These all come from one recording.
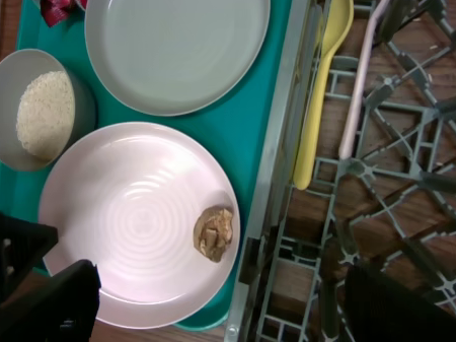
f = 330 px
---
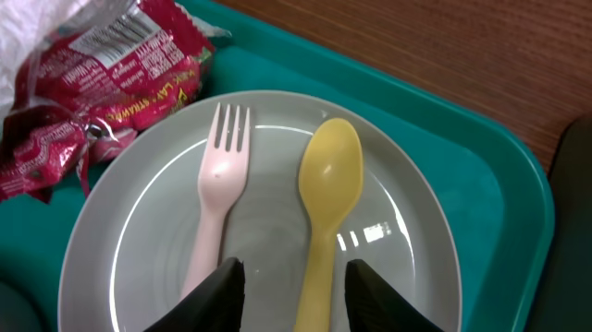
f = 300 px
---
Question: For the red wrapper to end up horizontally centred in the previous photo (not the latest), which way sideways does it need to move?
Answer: right

